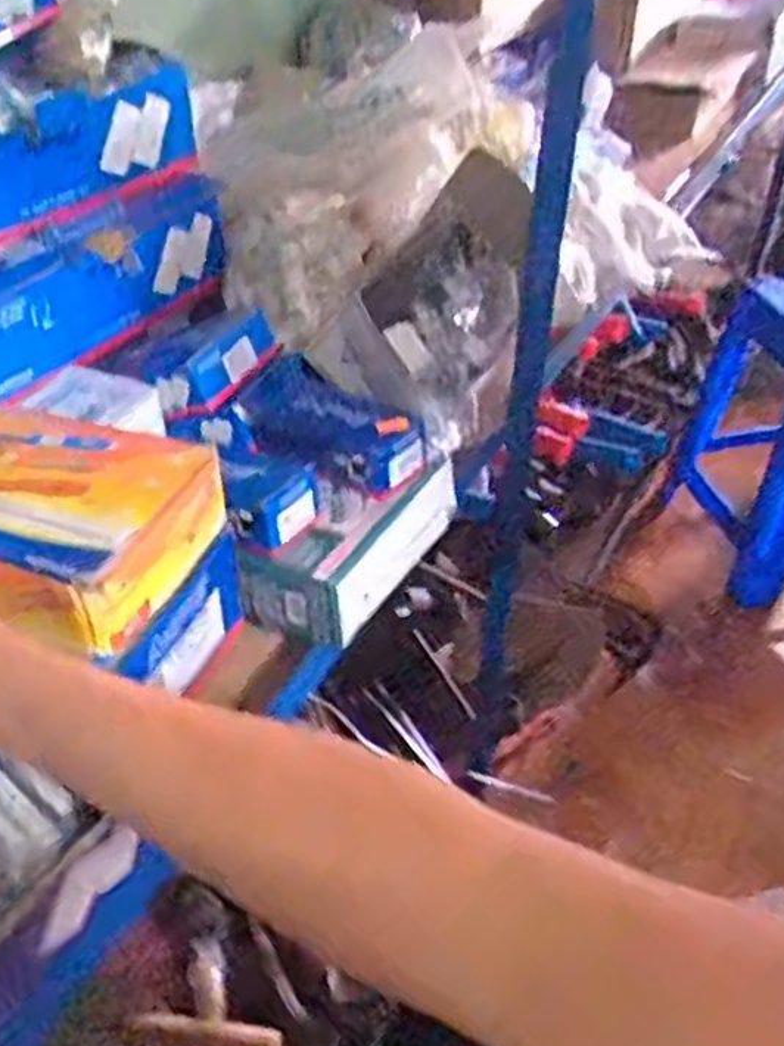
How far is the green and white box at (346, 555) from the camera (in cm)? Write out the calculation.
Edge pixels: (241, 598), (457, 508)
Real size ≈ 16.1 cm
Size in pixels = √((457 - 241)² + (598 - 508)²) = 234 px
Focal length ≈ 960 px
Distance from the camera = focal length × real size / size in pixels = 960 × 16.1 / 234 = 66.1 cm
